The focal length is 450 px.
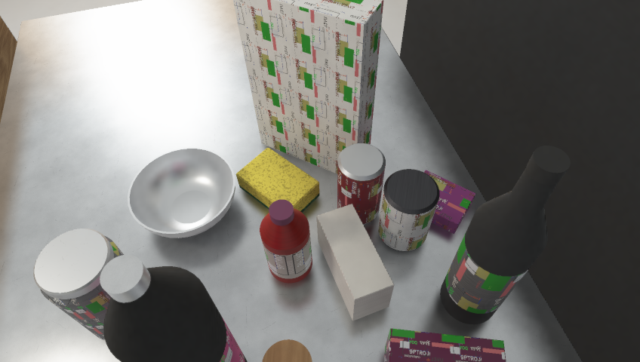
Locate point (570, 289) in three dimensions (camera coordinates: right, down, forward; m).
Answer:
(0.486, 0.212, 0.878)

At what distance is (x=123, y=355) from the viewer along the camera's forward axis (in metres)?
0.355

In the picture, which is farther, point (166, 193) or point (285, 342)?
point (166, 193)

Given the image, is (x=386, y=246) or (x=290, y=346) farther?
(x=386, y=246)

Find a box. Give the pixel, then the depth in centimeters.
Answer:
[312,73], 60.8 centimeters

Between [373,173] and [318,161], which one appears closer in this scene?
[373,173]

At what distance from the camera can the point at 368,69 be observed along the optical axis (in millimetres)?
587

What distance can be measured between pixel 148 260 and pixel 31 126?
400mm

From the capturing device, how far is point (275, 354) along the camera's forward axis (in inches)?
21.99

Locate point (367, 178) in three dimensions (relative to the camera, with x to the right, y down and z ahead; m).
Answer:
(0.064, -0.004, 0.602)

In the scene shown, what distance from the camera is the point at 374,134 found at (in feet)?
2.653

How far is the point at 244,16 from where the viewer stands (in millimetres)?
591

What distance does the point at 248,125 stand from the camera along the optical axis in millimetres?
831

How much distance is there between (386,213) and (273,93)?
0.246 metres

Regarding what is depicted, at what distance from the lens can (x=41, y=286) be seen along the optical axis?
1.593 ft

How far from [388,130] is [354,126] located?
0.184 meters

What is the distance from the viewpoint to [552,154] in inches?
15.16

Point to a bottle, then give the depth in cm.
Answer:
[503, 241], 44.7 cm

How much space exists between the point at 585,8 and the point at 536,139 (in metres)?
0.263
